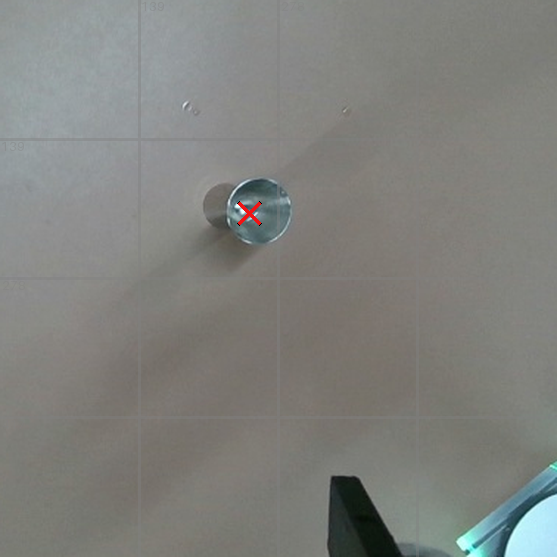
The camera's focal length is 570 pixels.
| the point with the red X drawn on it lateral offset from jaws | Right: 2 inches |
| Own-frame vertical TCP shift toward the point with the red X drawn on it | Up |
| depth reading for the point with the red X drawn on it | 16 inches |
